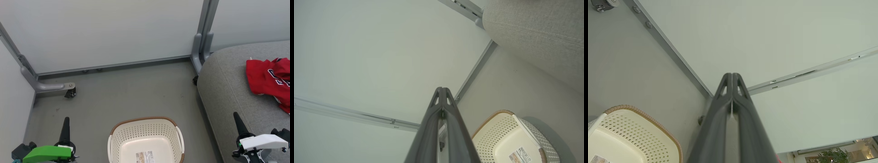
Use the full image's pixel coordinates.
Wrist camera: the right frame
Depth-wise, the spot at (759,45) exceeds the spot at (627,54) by 16.6 centimetres.
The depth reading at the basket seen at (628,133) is 42.1 centimetres.
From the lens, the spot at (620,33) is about 52.4 centimetres away.
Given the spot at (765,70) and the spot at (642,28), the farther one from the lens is the spot at (765,70).
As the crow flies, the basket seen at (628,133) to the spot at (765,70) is 65.8 centimetres.
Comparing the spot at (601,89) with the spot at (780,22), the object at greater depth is the spot at (780,22).
